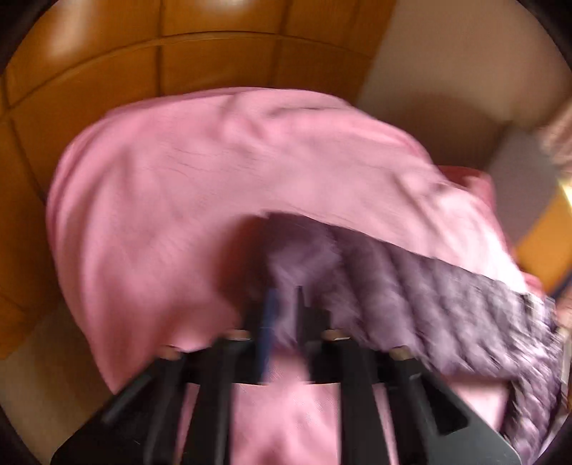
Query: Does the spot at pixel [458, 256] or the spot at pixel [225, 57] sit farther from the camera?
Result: the spot at pixel [225, 57]
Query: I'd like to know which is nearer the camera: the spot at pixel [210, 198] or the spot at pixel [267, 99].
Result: the spot at pixel [210, 198]
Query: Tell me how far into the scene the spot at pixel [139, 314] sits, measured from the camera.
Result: 118 millimetres
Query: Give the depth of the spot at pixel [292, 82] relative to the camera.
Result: 683 millimetres
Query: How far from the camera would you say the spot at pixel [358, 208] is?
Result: 233 millimetres
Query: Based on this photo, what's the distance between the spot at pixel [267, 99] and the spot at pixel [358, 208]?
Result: 215 millimetres
